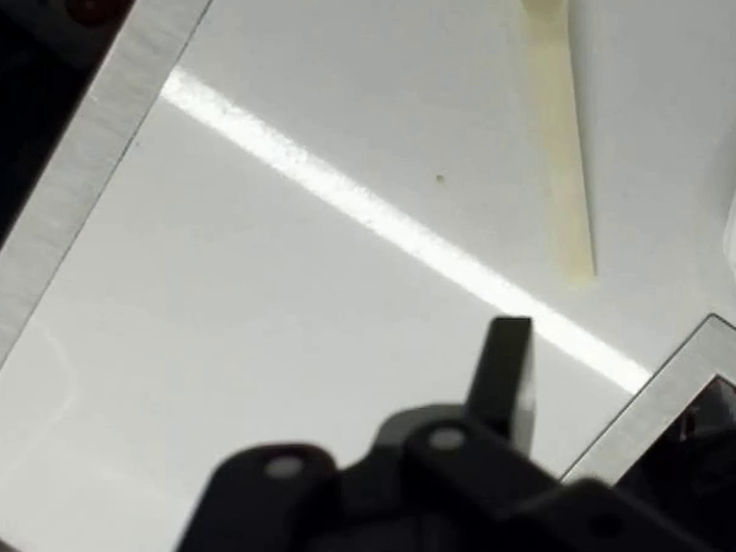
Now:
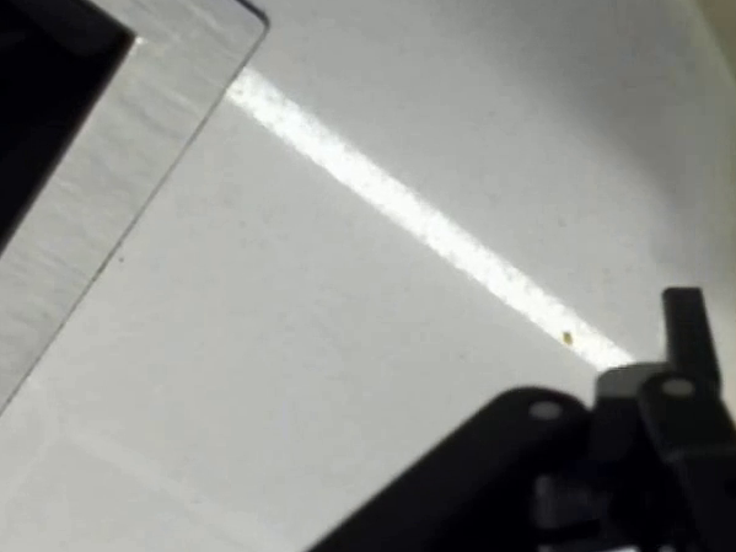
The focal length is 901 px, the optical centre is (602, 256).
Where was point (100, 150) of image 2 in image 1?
[120, 67]
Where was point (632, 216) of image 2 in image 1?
[468, 88]
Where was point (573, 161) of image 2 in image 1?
[425, 53]
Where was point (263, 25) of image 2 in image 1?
out of view
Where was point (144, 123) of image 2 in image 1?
[148, 47]
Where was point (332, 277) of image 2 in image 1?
[277, 146]
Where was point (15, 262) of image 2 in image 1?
[67, 149]
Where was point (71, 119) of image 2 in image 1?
[101, 47]
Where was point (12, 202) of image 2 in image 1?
[65, 107]
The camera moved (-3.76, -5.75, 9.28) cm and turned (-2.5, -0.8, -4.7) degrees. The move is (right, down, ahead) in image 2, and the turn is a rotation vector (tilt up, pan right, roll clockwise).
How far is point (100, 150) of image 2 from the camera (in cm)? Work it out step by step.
Same point in image 1: (120, 67)
Lens distortion: small
Without the rotation = (120, 67) rotated by (2.5, 0.8, 4.7) degrees = (150, -12)
Shift in y = -12 - 150 = -162 px
Pixels from centre = -12 - 256 = -268 px
Depth = (focal length · move down - pixels from centre · move ahead) / shift = (901 · (-5.75) - (-268) · 9.28) / (-162) = (-5180.75 - (-2487.04)) / (-162) = -2693.71 / (-162) = 16.6 cm
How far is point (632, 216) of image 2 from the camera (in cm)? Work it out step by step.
Same point in image 1: (468, 88)
Lens distortion: small
Without the rotation = (468, 88) rotated by (2.5, 0.8, 4.7) degrees = (496, 37)
Shift in y = 37 - 216 = -179 px
Pixels from centre = 37 - 256 = -219 px
Depth = (focal length · move down - pixels from centre · move ahead) / shift = (901 · (-5.75) - (-219) · 9.28) / (-179) = (-5180.75 - (-2032.32)) / (-179) = -3148.43 / (-179) = 17.6 cm
